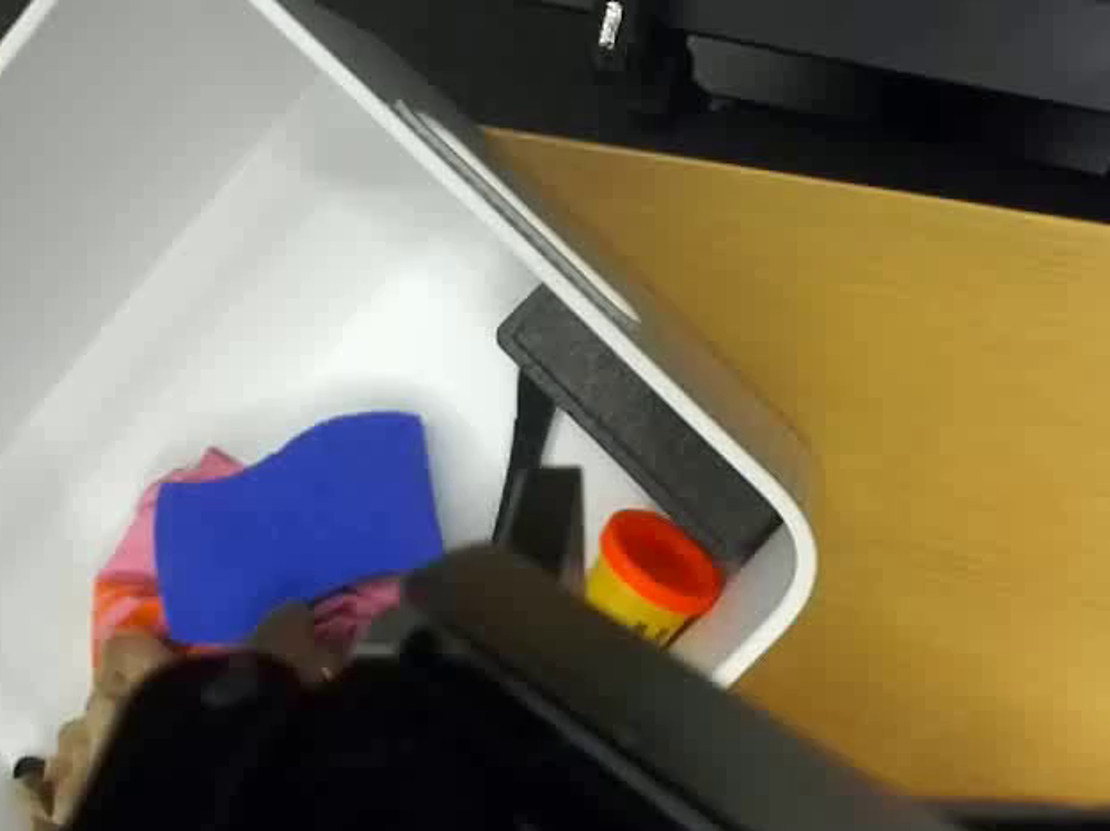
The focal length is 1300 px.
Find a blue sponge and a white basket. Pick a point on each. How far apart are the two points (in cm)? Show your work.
Blue sponge: at (277, 533), depth ≈ 52.1 cm
White basket: at (198, 249), depth ≈ 55.9 cm
Gap in the image plane ≈ 12.5 cm
Depth gap = 55.9 - 52.1 = 3.8 cm
Distance = √(gap in the image plane² + depth gap²) = √(12.5² + 3.8²) = 13.1 cm
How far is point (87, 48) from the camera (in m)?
0.422
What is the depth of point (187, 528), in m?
0.522
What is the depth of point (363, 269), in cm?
54.8
